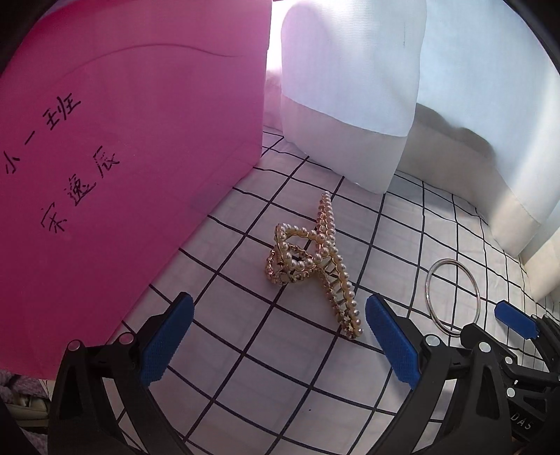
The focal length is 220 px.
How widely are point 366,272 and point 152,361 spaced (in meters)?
0.15

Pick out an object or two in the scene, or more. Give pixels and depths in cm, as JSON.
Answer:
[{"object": "pink tub", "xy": [116, 147], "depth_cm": 6.8}]

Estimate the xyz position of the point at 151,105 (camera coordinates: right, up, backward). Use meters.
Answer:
(-0.060, 0.060, -0.073)

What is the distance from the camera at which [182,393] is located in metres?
0.10

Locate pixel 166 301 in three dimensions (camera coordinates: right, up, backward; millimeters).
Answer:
(-84, -49, -137)

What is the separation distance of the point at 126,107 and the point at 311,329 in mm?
159

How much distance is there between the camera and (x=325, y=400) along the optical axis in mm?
100

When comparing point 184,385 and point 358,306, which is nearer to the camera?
point 184,385

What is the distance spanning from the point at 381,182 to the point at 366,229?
0.190 feet

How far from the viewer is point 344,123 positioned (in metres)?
0.16

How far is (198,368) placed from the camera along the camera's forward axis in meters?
0.11

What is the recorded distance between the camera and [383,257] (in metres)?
0.16

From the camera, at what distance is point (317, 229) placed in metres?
0.17

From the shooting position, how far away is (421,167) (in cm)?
21.3

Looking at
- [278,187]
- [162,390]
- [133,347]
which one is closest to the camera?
[133,347]

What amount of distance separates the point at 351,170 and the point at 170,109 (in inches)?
6.81

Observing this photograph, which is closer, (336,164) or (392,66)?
(392,66)

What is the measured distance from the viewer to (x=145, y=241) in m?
0.12
